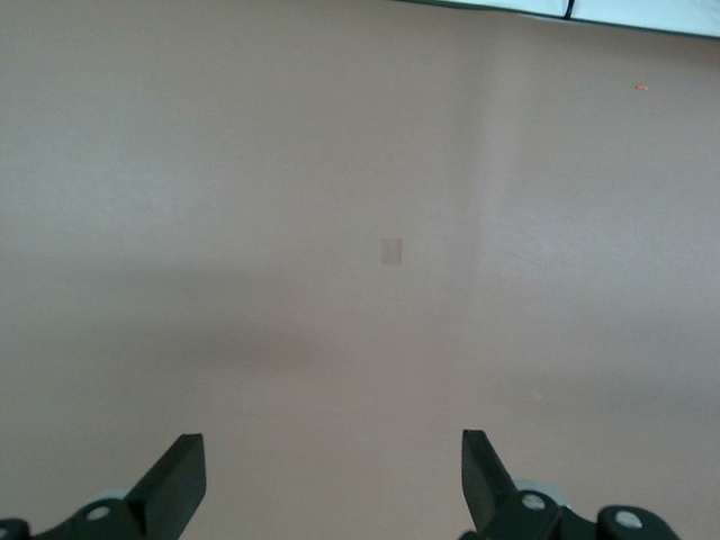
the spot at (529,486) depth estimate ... 52.2 cm
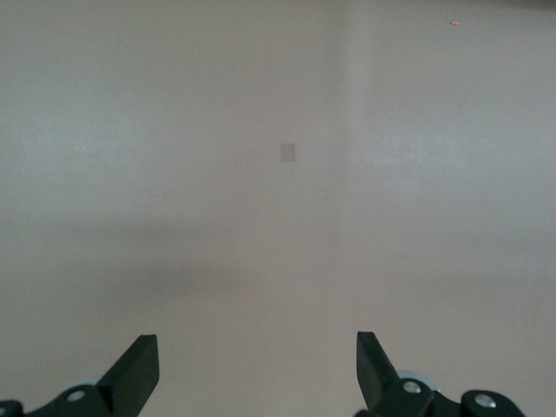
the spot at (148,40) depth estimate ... 54.2 cm
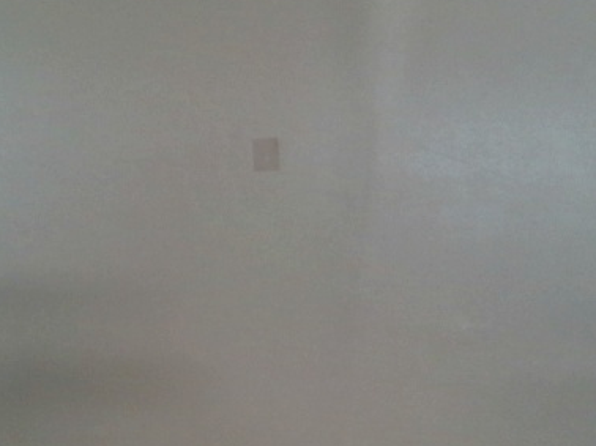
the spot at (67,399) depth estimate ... 55.8 cm
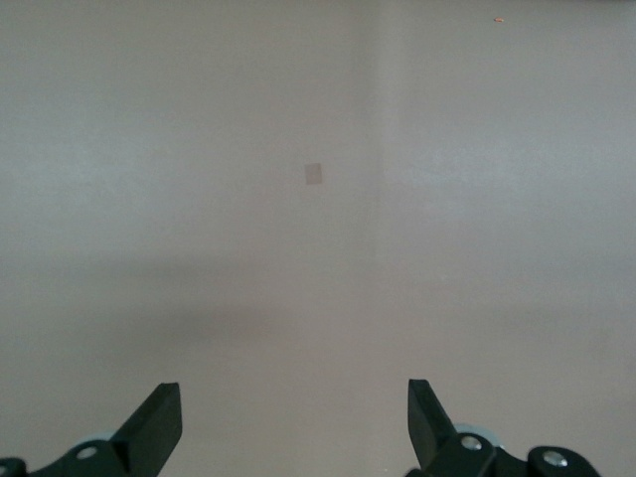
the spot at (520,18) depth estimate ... 54.6 cm
